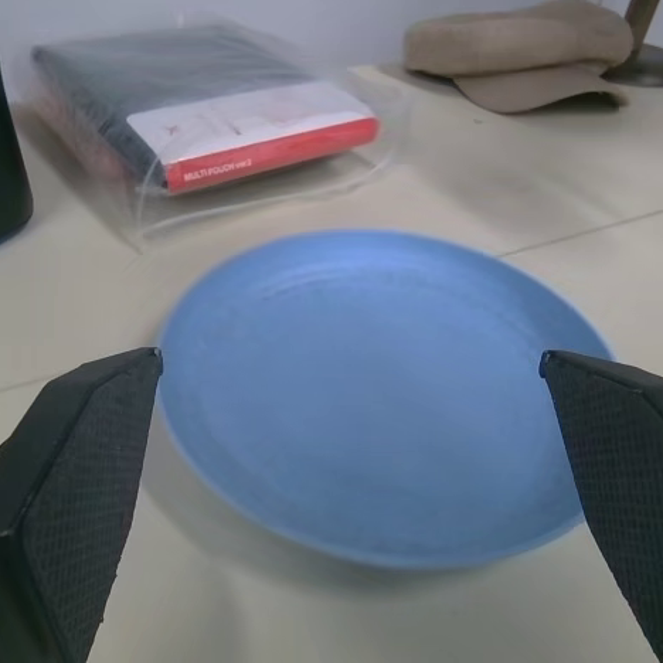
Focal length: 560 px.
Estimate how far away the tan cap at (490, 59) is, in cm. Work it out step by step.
True size ~ 22.0 cm
Opposite edges: (408, 67), (631, 47)
Size in pixels = sqrt((631 - 408)**2 + (67 - 47)**2) = 224 px
Distance = focal length * true size / size in pixels = 560 * 22.0 / 224 = 55.0 cm
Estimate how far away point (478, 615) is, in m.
0.167
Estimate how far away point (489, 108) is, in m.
0.552
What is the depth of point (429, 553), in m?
0.179
